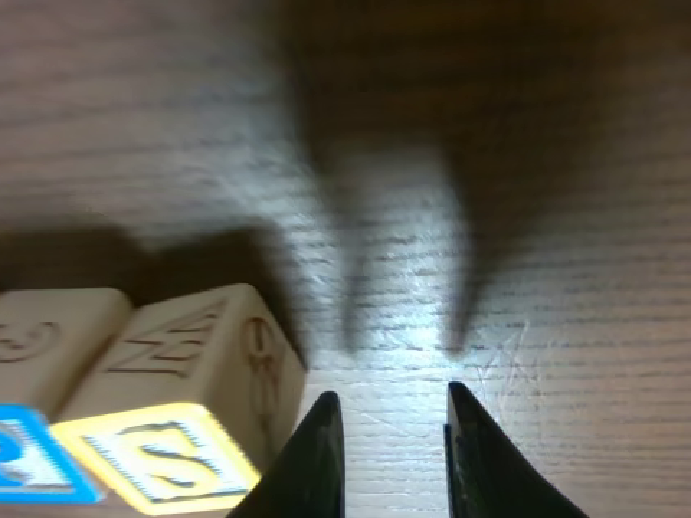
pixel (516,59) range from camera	2.6 in.
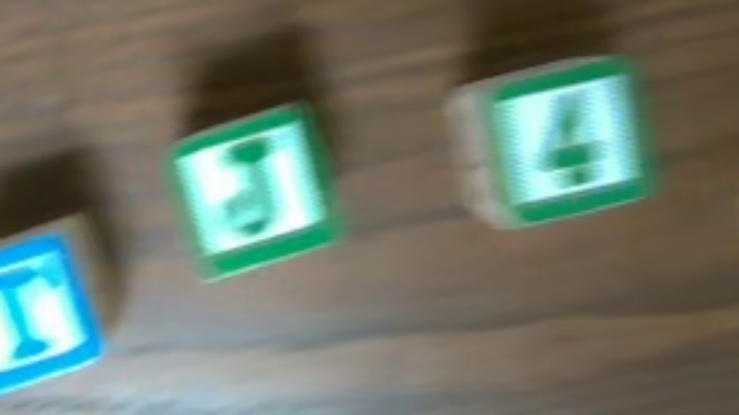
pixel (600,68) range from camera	7.5 in.
